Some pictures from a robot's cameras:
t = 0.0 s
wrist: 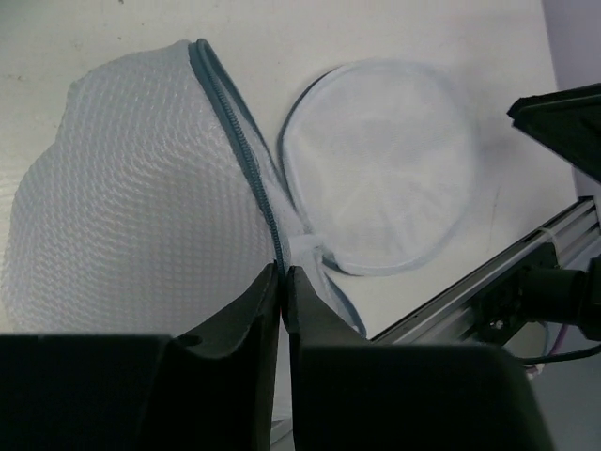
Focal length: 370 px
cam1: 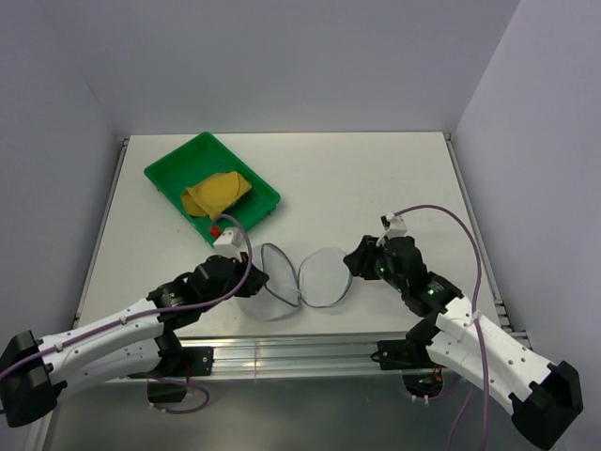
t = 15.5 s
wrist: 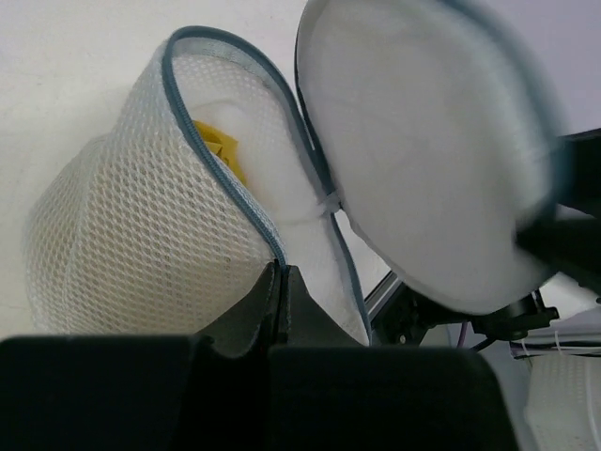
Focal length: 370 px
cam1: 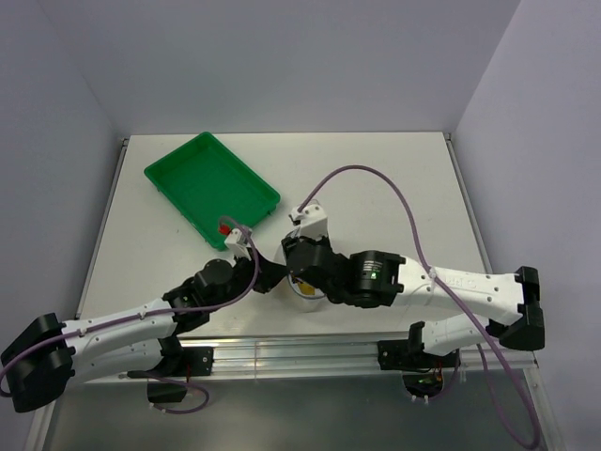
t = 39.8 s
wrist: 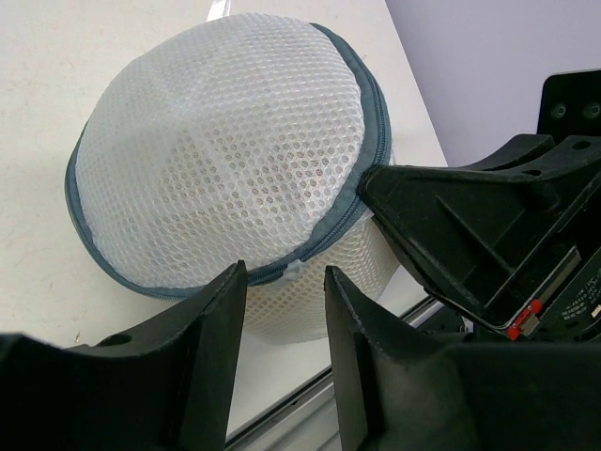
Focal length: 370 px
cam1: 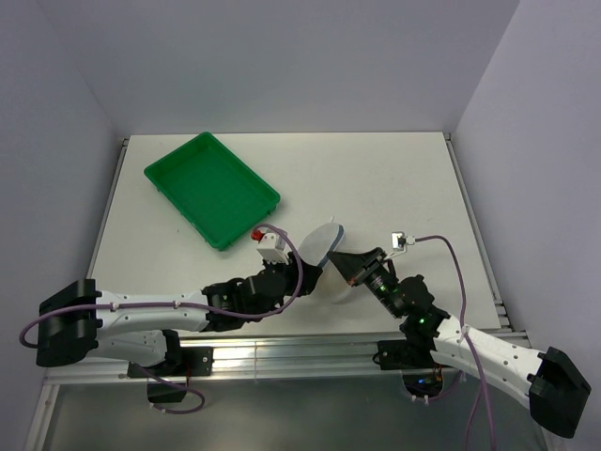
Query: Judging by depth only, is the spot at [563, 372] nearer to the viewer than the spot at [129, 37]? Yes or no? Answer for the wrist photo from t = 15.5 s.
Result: No.
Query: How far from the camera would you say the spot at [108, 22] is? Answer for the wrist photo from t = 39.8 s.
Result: It's about 29.8 centimetres away.
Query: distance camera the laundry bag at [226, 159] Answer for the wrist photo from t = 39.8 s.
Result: The laundry bag at [226, 159] sits about 14.8 centimetres away.
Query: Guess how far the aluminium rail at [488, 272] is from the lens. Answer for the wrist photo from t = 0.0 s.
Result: Estimated at 42.1 centimetres.
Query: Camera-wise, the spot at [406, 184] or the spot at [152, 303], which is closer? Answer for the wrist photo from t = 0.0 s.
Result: The spot at [152, 303] is closest.
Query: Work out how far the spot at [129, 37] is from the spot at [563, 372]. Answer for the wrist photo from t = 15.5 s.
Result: 80.4 centimetres
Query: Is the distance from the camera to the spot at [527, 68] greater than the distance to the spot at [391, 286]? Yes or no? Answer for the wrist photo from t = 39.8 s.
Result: Yes.
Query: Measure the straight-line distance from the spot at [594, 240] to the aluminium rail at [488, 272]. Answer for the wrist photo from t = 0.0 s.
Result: Around 33.1 centimetres.
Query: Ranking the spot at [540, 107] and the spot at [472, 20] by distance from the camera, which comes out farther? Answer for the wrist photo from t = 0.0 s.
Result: The spot at [472, 20] is the farther one.
